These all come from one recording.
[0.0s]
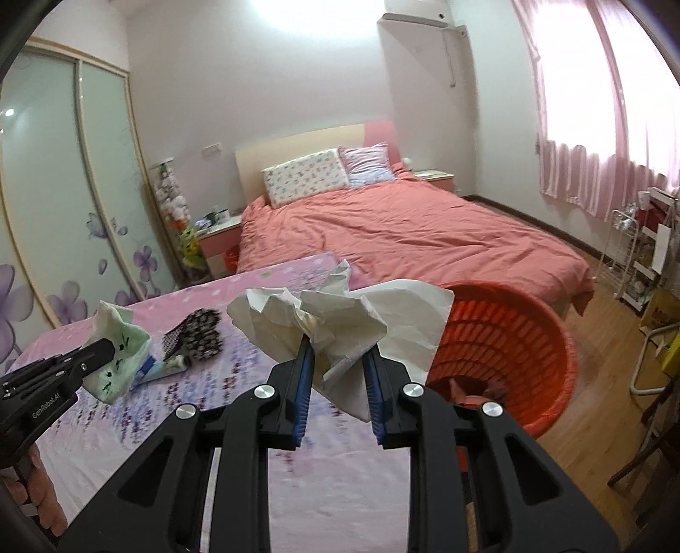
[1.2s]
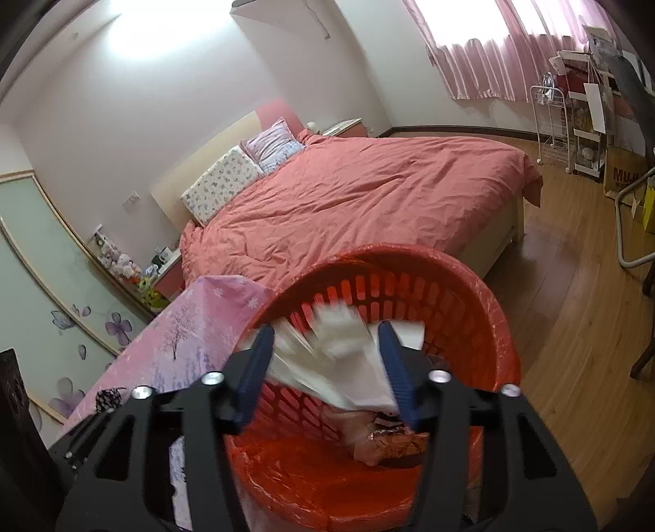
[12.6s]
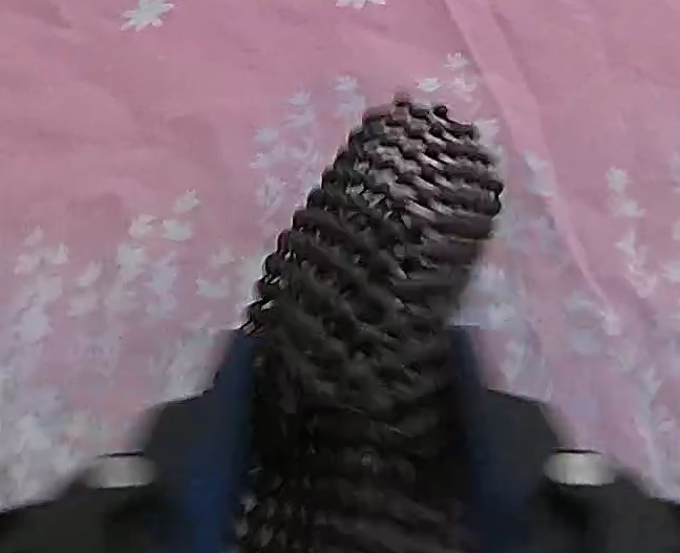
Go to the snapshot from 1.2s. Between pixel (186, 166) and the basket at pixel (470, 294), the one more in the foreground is the basket at pixel (470, 294).
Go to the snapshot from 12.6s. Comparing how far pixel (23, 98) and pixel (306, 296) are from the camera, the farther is pixel (23, 98).
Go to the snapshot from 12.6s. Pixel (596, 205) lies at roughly 14.7 centimetres from the camera.
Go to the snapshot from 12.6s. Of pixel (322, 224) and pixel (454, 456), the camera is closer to pixel (454, 456).
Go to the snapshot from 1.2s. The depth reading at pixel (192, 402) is 6.3 centimetres.
